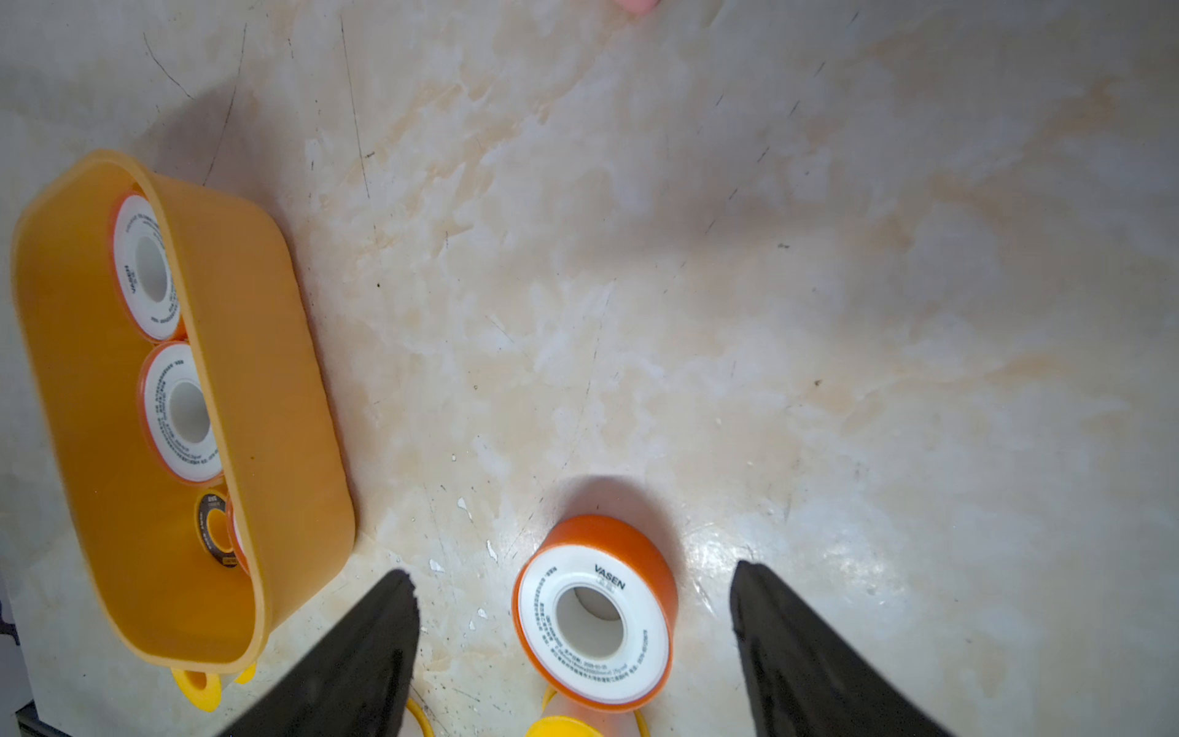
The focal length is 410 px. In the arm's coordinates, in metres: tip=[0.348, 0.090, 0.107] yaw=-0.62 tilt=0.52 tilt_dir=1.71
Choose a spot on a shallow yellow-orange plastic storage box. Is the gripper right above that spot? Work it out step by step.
Shallow yellow-orange plastic storage box: at (194, 615)
Going straight down, the gripper lands at: (657, 458)
Offset right in the image: about -0.267 m
Offset up in the image: about -0.113 m
Image right, in the arm's axes = (cos(yaw), sin(yaw)) = (cos(-0.62), sin(-0.62)) = (0.814, -0.581)
Image up, in the arm's axes = (-sin(yaw), cos(yaw)) = (0.581, 0.814)
Move = offset right * image right + offset up * image up = -0.267 * (0.814, -0.581) + (-0.113) * (0.581, 0.814) = (-0.283, 0.063) m
New position = tip + move = (0.348, 0.090) + (-0.283, 0.063) = (0.065, 0.153) m
Length of the move = sqrt((-0.283)^2 + 0.063^2) = 0.290 m
Lined up (within 0.02 m)? 0.290 >= 0.02, so no
